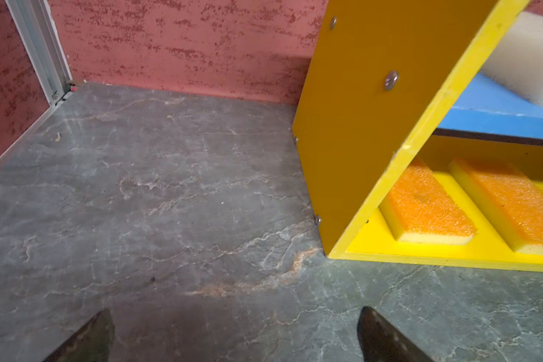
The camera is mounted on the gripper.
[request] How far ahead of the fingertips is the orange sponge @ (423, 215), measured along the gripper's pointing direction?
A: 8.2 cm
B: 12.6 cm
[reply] B
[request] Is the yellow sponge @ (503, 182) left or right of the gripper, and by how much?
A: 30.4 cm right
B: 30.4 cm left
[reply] A
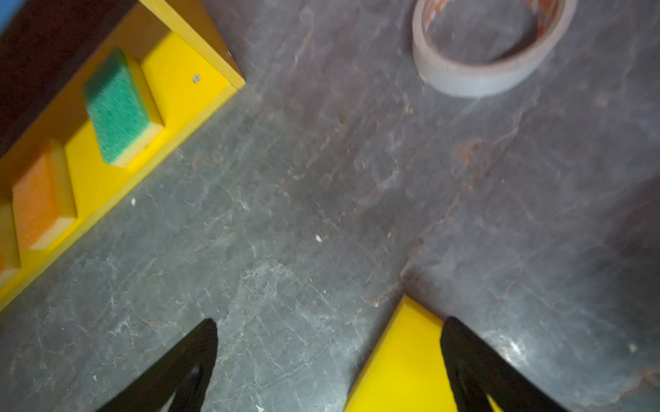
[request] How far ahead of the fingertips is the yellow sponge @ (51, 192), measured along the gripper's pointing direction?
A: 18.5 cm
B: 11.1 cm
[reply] A
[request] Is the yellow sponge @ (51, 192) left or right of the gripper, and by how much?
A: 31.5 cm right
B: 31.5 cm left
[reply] B
